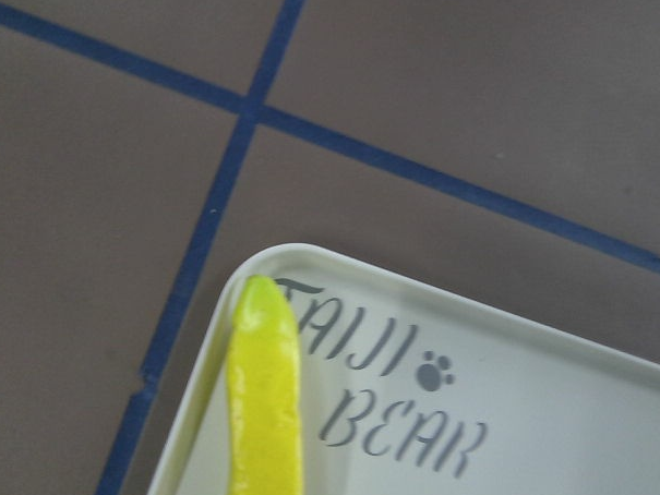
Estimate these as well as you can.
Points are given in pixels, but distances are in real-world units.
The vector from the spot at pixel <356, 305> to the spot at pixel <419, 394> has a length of 5.4 cm.
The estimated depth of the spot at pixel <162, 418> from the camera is 23.0 cm.
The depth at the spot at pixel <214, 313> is 23.6 cm.
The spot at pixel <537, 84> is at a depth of 27.2 cm.
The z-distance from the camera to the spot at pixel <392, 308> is 24.9 cm.
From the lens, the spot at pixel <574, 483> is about 25.6 cm away.
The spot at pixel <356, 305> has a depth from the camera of 24.6 cm.
